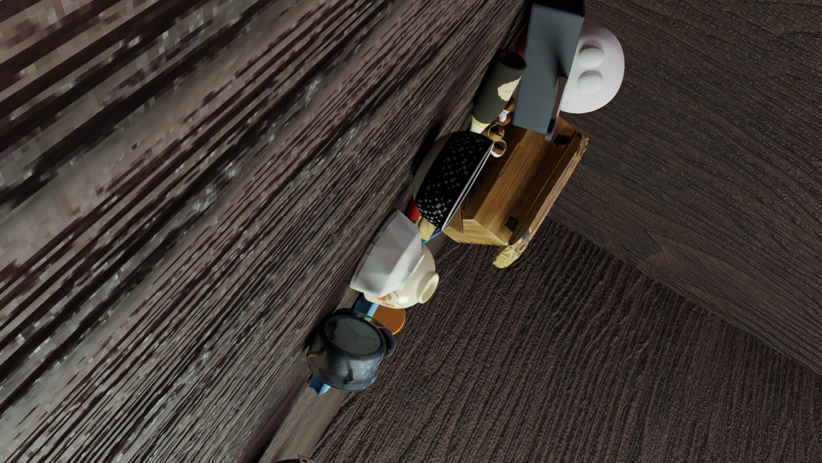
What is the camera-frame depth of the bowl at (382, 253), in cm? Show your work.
Edges: (403, 213), (356, 290)
True size parallel to the image plane ≈ 11.4 cm
Size in the image = √((403 - 356)² + (290 - 213)²) = 90 px
Focal length ≈ 590 px
Distance from the camera = focal length × true size / size in the image = 590 × 11.4 / 90 = 74.7 cm
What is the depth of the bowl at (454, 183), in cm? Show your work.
Edges: (471, 131), (421, 216)
True size parallel to the image plane ≈ 11.6 cm
Size in the image = √((471 - 421)² + (216 - 131)²) = 99 px
Distance from the camera = focal length × true size / size in the image = 590 × 11.6 / 99 = 69.1 cm
